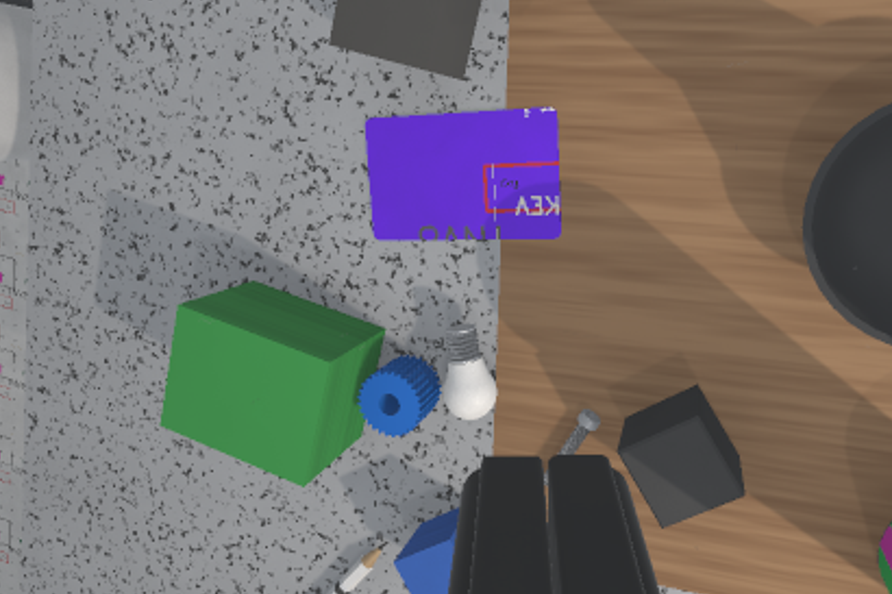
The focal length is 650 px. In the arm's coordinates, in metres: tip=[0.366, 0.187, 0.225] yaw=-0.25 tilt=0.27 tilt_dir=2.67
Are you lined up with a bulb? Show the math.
Bulb: pixel (466, 375)
Where the gripper would land: (640, 270)
Error right in the picture: about -0.069 m
Error up in the picture: about -0.044 m
Picture right, in the arm's axes = (cos(yaw), sin(yaw)) = (cos(-0.25), sin(-0.25)) = (0.969, -0.247)
Picture up, in the arm's axes = (-sin(yaw), cos(yaw)) = (0.247, 0.969)
Move = error right * picture right + error up * picture up = -0.069 * (0.969, -0.247) + (-0.044) * (0.247, 0.969) = (-0.078, -0.026) m
Goal = tip + move = (0.366, 0.187) + (-0.078, -0.026) = (0.288, 0.161) m
Distance to move = sqrt((-0.078)^2 + (-0.026)^2) = 0.082 m
Lined up (within 0.02 m)? 0.082 >= 0.02, so no
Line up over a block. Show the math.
Block: pixel (682, 458)
Where the gripper would land: (640, 270)
Error right in the picture: about 0.019 m
Error up in the picture: about -0.063 m
Picture right, in the arm's axes = (cos(yaw), sin(yaw)) = (cos(-0.25), sin(-0.25)) = (0.969, -0.247)
Picture up, in the arm's axes = (-sin(yaw), cos(yaw)) = (0.247, 0.969)
Move = error right * picture right + error up * picture up = 0.019 * (0.969, -0.247) + (-0.063) * (0.247, 0.969) = (0.003, -0.066) m
Goal = tip + move = (0.366, 0.187) + (0.003, -0.066) = (0.369, 0.121) m
Distance to move = sqrt(0.003^2 + (-0.066)^2) = 0.066 m
Lined up already (within 0.02 m)? 0.066 >= 0.02, so no
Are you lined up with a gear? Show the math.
Gear: pixel (410, 390)
Where the gripper would land: (640, 270)
Error right in the picture: about -0.093 m
Error up in the picture: about -0.052 m
Picture right, in the arm's axes = (cos(yaw), sin(yaw)) = (cos(-0.25), sin(-0.25)) = (0.969, -0.247)
Picture up, in the arm's axes = (-sin(yaw), cos(yaw)) = (0.247, 0.969)
Move = error right * picture right + error up * picture up = -0.093 * (0.969, -0.247) + (-0.052) * (0.247, 0.969) = (-0.103, -0.027) m
Goal = tip + move = (0.366, 0.187) + (-0.103, -0.027) = (0.263, 0.160) m
Distance to move = sqrt((-0.103)^2 + (-0.027)^2) = 0.106 m
Lined up (within 0.02 m)? 0.106 >= 0.02, so no
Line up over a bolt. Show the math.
Bolt: pixel (577, 436)
Where the gripper would land: (640, 270)
Error right in the picture: about -0.024 m
Error up in the picture: about -0.072 m
Picture right, in the arm's axes = (cos(yaw), sin(yaw)) = (cos(-0.25), sin(-0.25)) = (0.969, -0.247)
Picture up, in the arm's axes = (-sin(yaw), cos(yaw)) = (0.247, 0.969)
Move = error right * picture right + error up * picture up = -0.024 * (0.969, -0.247) + (-0.072) * (0.247, 0.969) = (-0.041, -0.064) m
Goal = tip + move = (0.366, 0.187) + (-0.041, -0.064) = (0.325, 0.123) m
Distance to move = sqrt((-0.041)^2 + (-0.064)^2) = 0.076 m
Lined up already (within 0.02 m)? 0.076 >= 0.02, so no
